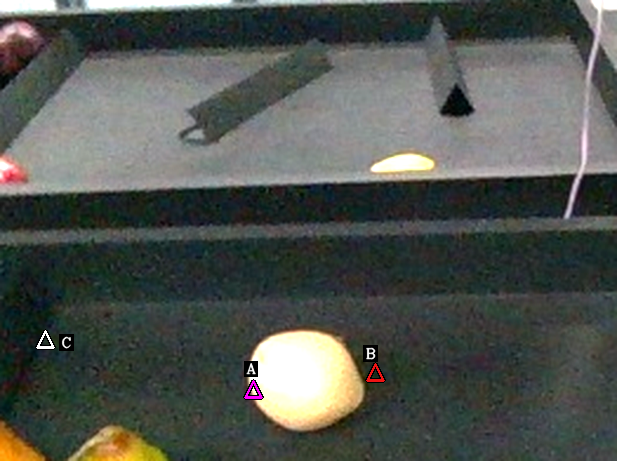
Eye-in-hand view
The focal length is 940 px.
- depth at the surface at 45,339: 90 cm
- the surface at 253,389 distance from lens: 74 cm
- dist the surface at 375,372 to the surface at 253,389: 12 cm
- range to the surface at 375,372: 80 cm
